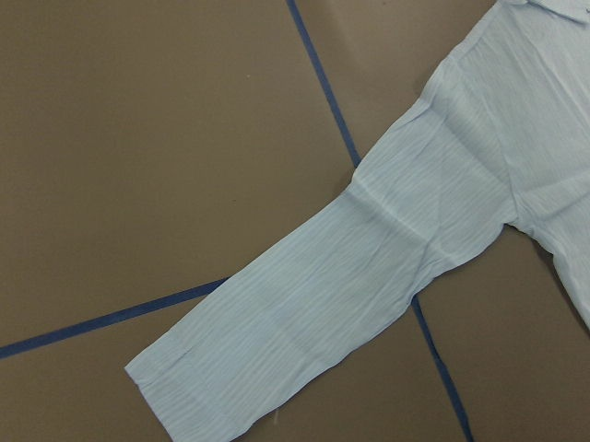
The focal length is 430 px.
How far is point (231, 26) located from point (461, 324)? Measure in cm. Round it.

42 centimetres

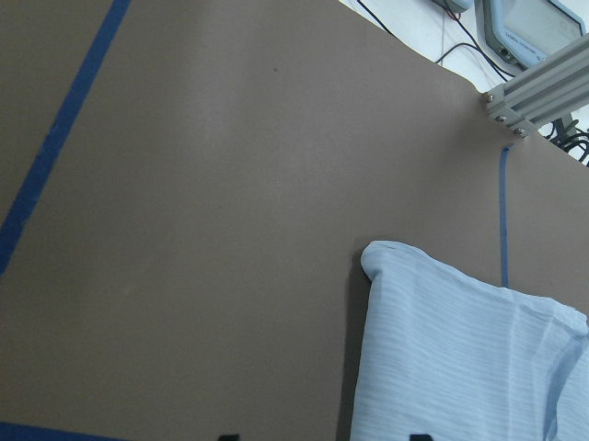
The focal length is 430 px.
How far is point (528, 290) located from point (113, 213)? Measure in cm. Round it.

39 centimetres

